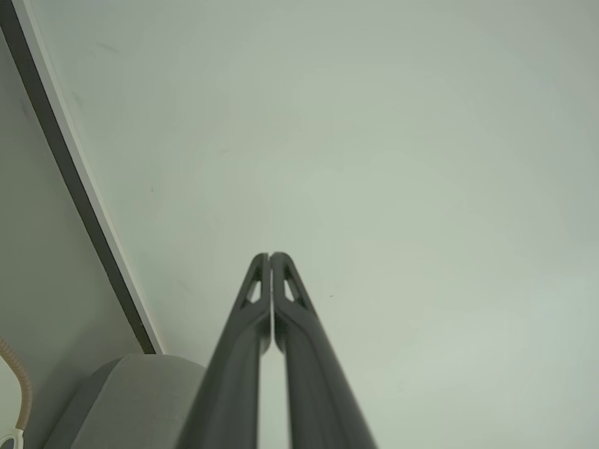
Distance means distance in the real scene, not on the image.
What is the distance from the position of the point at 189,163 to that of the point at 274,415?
91.1 centimetres

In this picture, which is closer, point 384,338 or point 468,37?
point 468,37

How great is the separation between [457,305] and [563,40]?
0.603 m

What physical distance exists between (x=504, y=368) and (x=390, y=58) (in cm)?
96.5

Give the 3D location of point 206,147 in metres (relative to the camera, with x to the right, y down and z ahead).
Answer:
(-0.192, -0.159, 0.615)

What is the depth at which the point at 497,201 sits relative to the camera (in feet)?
2.294

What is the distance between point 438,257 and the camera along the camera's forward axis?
2.522 ft

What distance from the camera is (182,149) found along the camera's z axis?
0.615 m

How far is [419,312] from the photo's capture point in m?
0.854

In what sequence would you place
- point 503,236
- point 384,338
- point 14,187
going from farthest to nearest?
point 384,338 → point 503,236 → point 14,187

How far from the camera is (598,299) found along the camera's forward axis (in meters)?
0.839

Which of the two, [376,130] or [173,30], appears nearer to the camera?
[173,30]

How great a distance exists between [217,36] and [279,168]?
26.2 cm

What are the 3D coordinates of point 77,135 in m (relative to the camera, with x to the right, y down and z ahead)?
(-0.464, -0.188, 0.587)

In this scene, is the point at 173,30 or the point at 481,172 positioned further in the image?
the point at 481,172

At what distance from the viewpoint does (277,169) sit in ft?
2.116

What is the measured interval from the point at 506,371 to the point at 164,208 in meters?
1.115

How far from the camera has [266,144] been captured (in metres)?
0.619

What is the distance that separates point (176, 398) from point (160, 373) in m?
0.078

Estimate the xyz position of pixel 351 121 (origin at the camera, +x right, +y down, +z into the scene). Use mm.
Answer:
(98, -197, 608)

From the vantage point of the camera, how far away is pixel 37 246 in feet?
1.785

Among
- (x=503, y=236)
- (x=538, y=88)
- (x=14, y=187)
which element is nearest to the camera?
(x=14, y=187)

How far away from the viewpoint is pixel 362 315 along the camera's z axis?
33.56 inches
